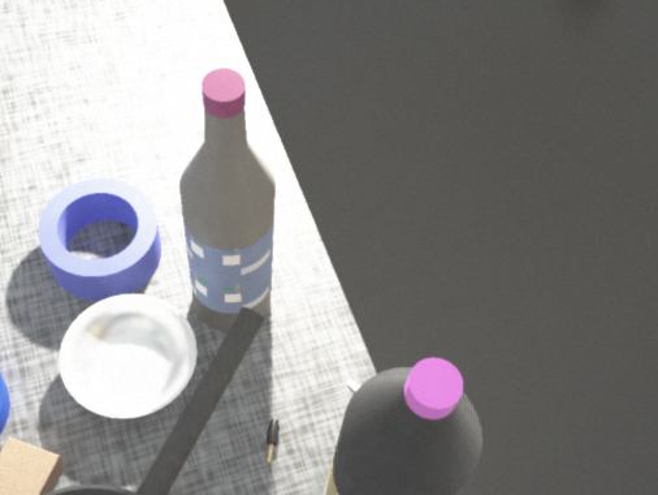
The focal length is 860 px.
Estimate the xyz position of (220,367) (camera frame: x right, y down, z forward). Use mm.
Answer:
(-86, 95, 674)

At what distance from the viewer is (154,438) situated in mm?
758

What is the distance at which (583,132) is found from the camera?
7.103 feet

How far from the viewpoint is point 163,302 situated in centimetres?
79.1

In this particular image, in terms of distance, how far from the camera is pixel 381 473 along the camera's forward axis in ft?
1.669

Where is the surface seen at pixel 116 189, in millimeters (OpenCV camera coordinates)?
(-207, -56, 836)

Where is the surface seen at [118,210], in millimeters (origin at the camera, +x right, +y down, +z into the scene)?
(-209, -37, 855)

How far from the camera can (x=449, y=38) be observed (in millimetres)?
2299

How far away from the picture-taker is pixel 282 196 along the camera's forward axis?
2.973 ft

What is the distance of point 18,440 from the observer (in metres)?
0.717

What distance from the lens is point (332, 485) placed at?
0.605m

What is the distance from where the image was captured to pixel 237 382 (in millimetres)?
792
